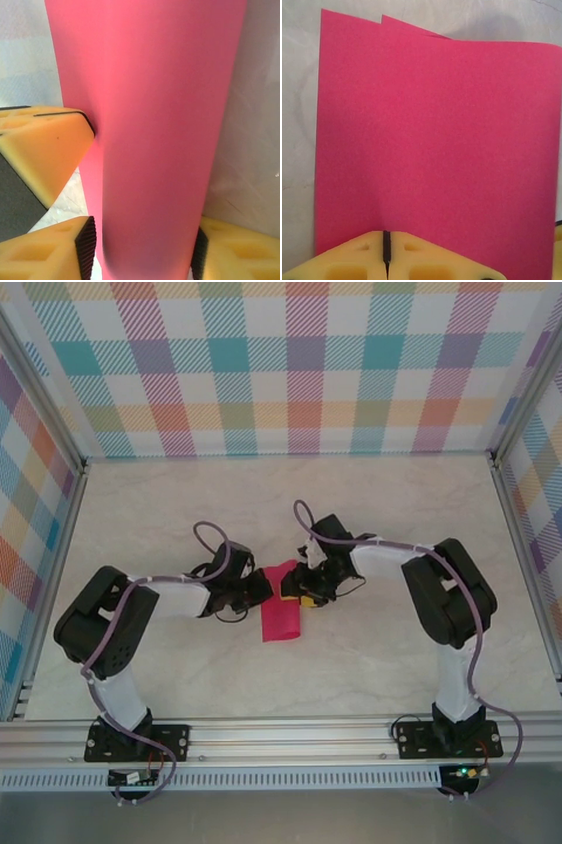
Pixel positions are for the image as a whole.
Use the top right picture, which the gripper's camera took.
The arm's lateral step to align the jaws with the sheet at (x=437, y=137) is 0.017 metres right.
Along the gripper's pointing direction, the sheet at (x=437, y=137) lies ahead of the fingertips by 0.023 metres.
